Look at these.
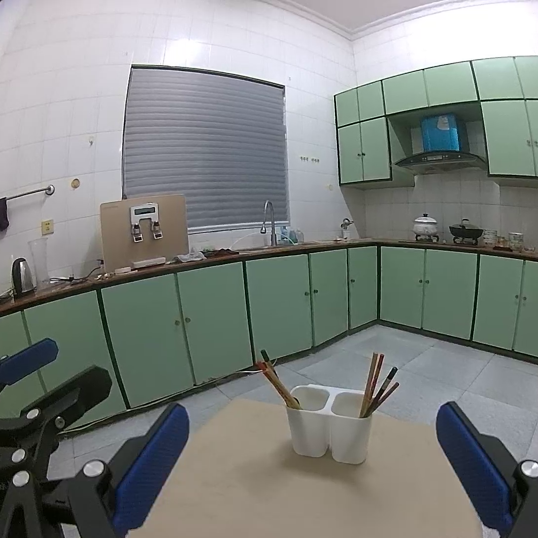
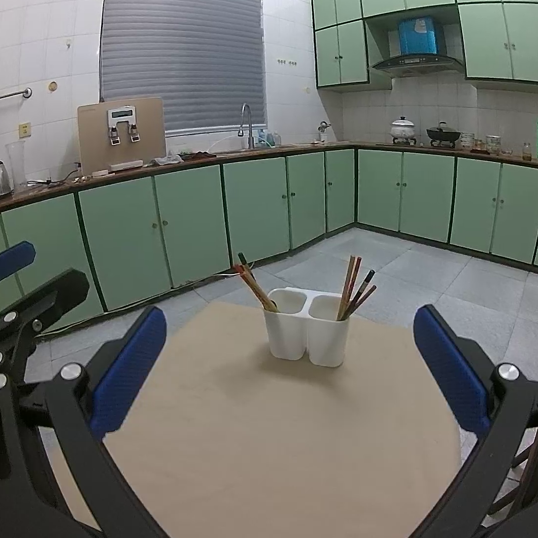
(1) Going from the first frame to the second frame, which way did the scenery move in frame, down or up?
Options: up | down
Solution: up
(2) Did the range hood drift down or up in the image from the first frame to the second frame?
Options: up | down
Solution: up
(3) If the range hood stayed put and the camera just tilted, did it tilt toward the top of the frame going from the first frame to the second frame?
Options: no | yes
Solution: no
